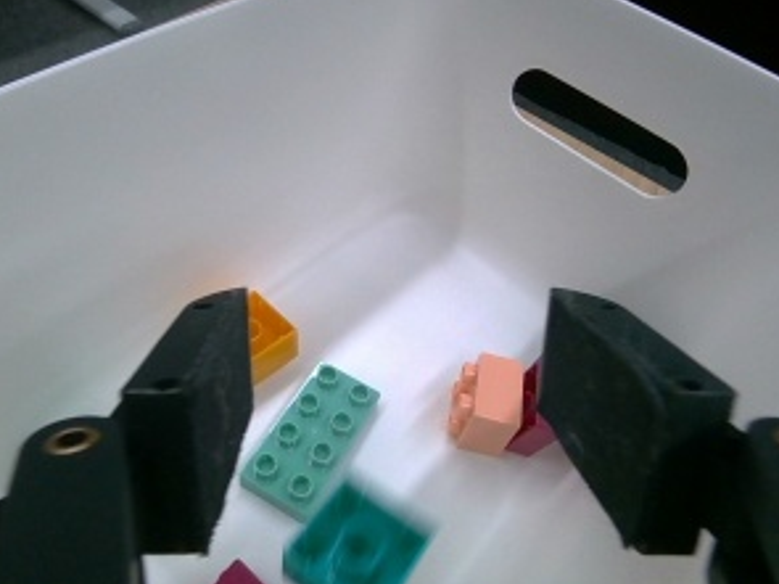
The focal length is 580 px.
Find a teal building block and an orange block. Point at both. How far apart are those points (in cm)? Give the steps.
Teal building block: pixel (291, 466), depth ≈ 22.6 cm
Orange block: pixel (487, 400), depth ≈ 23.3 cm
Gap across the image ≈ 8.3 cm
Depth gap = 23.3 - 22.6 = 0.7 cm
Distance = √(gap across the image² + depth gap²) = √(8.3² + 0.7²) = 8.3 cm
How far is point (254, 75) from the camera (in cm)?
19.9
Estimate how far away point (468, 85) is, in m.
0.27
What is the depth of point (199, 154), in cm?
20.3
